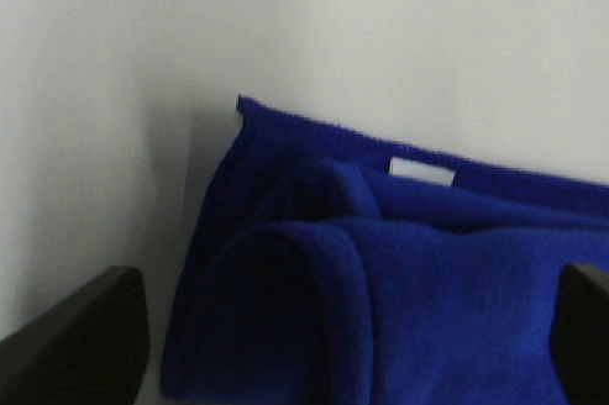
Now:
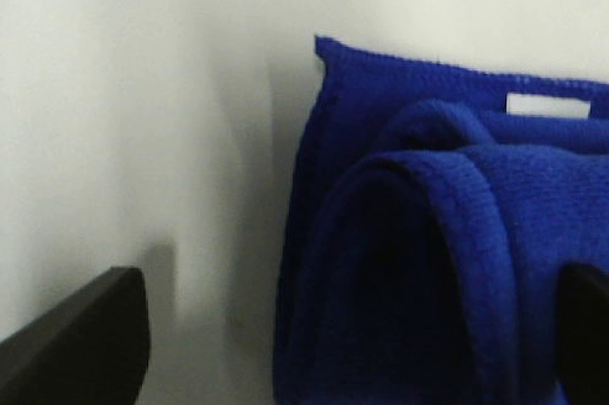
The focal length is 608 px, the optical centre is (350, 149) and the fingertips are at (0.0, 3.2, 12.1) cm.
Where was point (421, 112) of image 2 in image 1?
[318, 167]
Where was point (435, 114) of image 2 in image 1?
[328, 172]
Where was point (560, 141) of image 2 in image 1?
[425, 207]
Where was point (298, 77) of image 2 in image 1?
[218, 122]
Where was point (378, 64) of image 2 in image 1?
[289, 122]
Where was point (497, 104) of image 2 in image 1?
[382, 165]
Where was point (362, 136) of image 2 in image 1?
[265, 176]
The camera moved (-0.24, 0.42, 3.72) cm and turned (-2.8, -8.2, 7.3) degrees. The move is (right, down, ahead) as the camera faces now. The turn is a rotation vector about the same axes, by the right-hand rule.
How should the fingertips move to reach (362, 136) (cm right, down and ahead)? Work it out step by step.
In image 1: (265, 176)
Lens distortion: small
With the camera's turn undone = (265, 176) rotated by (2.8, 8.2, -7.3) degrees = (355, 151)
Parallax in y = 151 - 136 = 15 px
Pixels from centre = 151 - 149 = 2 px
Depth = (focal length * move down - pixels from centre * move ahead) / parallax = (608 * 0.42 - 2 * 3.72) / 15 = (255.36 - 7.44) / 15 = 247.92 / 15 = 16.5 cm
Right of the camera = (x - centre x) * depth / focal length = (362 - 350) * 16.5 / 608 = 0.3 cm
Down from the camera = (y - centre y) * depth / focal length = (136 - 149) * 16.5 / 608 = -0.4 cm
From the fingertips = (right, down, depth) - fingertips = (0.3, -0.4, 16.5) - (0.0, 3.2, 12.1) = (0.3, -3.6, 4.4) cm
If I closed now, would that point be between the fingertips? no
